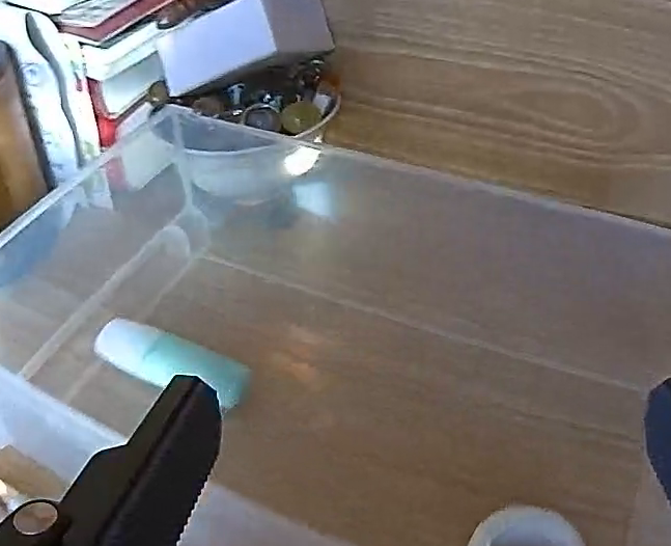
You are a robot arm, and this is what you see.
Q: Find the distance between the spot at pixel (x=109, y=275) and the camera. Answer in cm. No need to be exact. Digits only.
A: 29
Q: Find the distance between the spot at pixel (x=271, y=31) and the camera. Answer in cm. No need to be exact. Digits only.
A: 30
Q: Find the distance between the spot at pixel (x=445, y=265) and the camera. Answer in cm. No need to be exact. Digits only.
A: 27
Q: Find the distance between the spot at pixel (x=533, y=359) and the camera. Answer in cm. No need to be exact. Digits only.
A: 27
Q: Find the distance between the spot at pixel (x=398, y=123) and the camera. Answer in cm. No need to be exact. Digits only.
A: 38
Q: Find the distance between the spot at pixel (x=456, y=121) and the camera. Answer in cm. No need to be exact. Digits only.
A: 36
